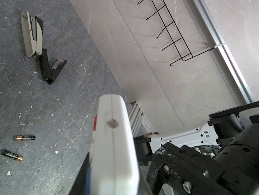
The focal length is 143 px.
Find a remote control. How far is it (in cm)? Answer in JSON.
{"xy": [112, 145], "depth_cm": 6.8}
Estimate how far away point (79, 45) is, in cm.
65.7
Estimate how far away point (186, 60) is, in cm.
65.9
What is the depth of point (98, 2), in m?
0.74
